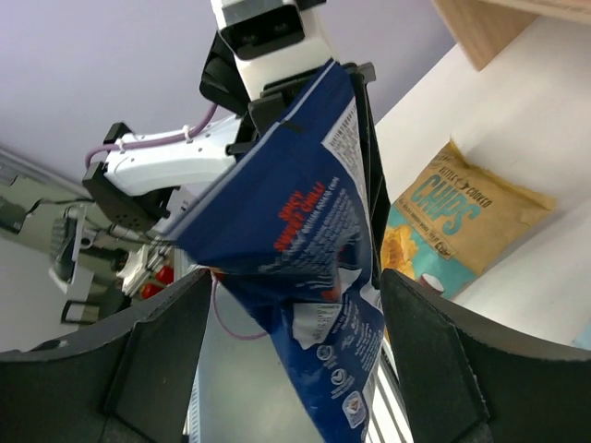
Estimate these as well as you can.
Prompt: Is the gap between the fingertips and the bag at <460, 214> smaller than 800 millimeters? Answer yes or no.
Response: Yes

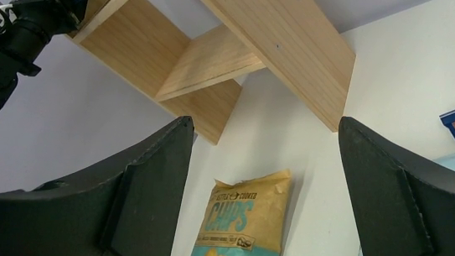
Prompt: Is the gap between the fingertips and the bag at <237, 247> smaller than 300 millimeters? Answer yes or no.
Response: No

